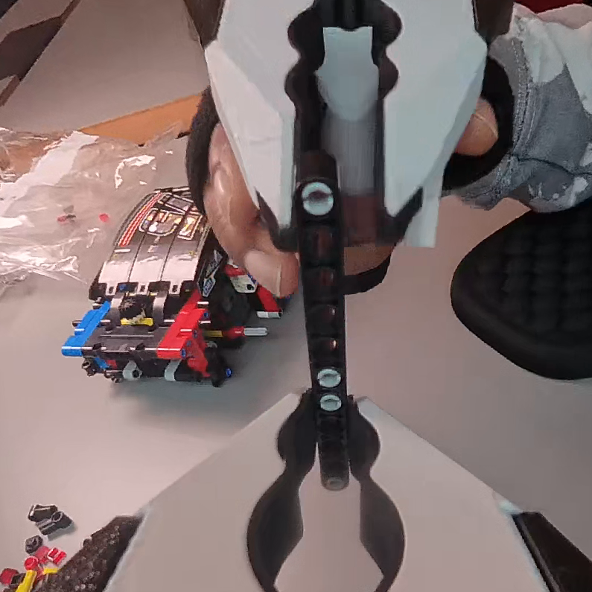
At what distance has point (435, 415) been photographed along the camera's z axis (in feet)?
1.033

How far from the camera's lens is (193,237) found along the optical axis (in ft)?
1.313

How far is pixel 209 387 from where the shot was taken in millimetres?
390

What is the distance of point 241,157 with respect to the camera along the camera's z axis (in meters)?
0.147

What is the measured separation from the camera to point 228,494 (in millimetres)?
96

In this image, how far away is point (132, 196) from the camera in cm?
59.5

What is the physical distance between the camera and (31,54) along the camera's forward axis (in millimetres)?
1037
